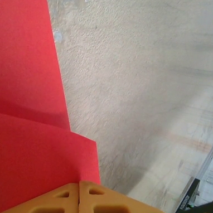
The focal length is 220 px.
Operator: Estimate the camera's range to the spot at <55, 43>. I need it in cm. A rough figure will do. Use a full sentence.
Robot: Measured from the camera, the spot at <55, 43> is 8 centimeters away.
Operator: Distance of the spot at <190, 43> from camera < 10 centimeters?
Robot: No
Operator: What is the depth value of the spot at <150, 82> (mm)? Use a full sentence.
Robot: Seen from the camera, the spot at <150, 82> lies at a depth of 167 millimeters.
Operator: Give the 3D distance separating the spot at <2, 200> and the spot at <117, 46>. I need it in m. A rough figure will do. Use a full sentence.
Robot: Between the spot at <2, 200> and the spot at <117, 46>, the distance is 0.09 meters.
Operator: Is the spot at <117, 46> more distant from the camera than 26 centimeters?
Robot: No
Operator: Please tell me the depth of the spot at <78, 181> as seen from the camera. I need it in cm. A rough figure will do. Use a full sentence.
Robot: Relative to the camera, the spot at <78, 181> sits at a depth of 9 centimeters.
